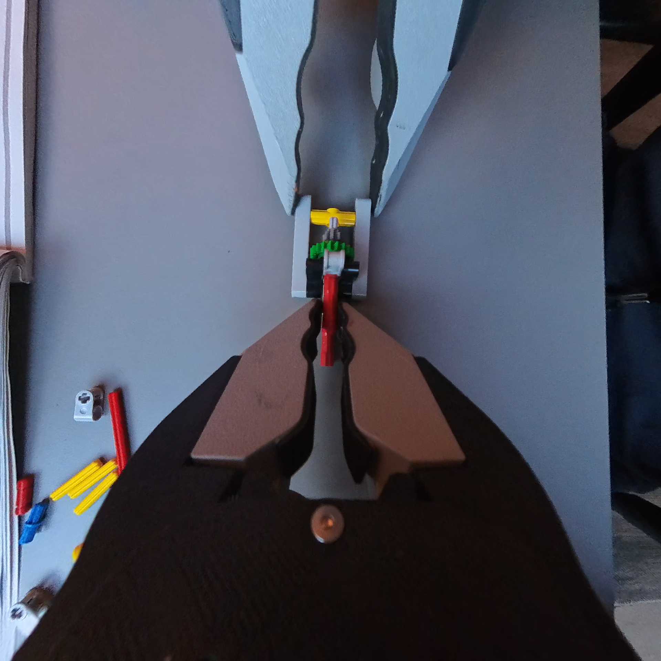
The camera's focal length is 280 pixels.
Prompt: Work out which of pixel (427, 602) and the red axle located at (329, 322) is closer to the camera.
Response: Pixel (427, 602).

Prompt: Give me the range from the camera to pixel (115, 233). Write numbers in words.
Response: Fourteen centimetres.

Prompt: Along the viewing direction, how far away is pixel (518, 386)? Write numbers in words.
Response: Seventeen centimetres.

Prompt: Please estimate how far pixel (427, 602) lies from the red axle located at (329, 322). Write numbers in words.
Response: Ten centimetres.

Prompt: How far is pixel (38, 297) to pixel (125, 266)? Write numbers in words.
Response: Four centimetres.

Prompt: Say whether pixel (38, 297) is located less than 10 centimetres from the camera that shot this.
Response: No.

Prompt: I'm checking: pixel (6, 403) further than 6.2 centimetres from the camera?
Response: Yes.

